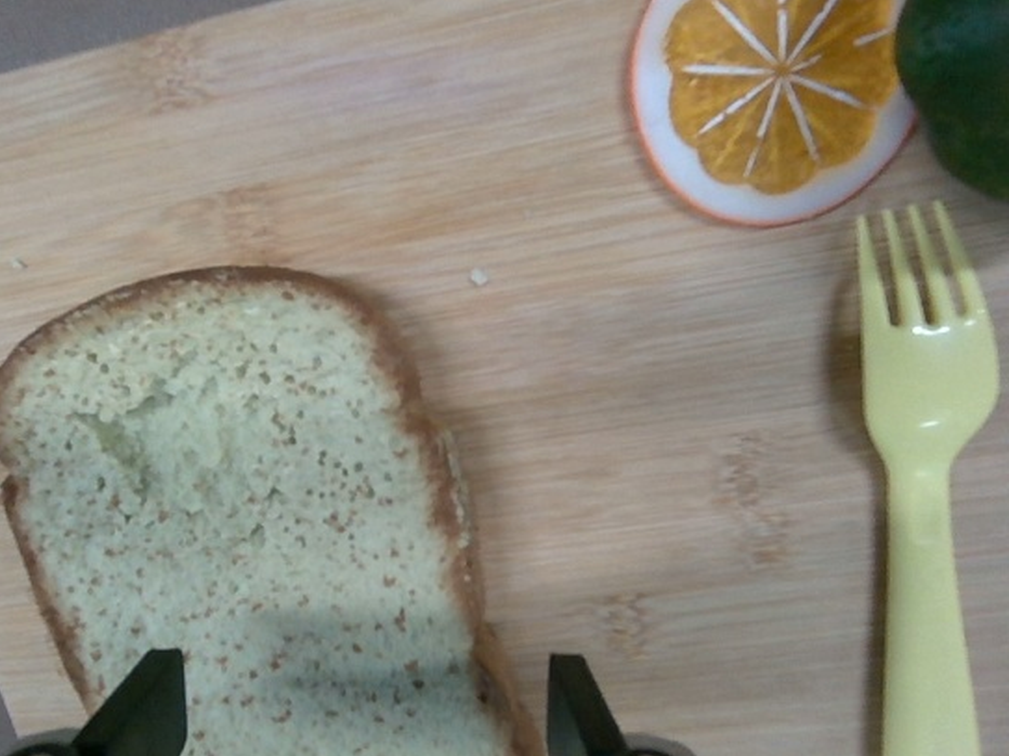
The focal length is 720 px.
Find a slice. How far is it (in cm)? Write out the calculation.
Position in the image: (248, 545)
Endpoints: (50, 620), (467, 498)
Size in the image = √((467 - 50)² + (620 - 498)²) = 434 px
Physical size ≈ 11.0 cm
Depth = focal length · physical size / size in the image = 720 · 11.0 / 434 = 18.2 cm
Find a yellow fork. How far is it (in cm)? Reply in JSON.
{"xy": [926, 526], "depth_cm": 15.9}
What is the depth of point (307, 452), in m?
0.165
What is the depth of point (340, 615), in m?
0.175
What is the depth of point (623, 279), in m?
0.158
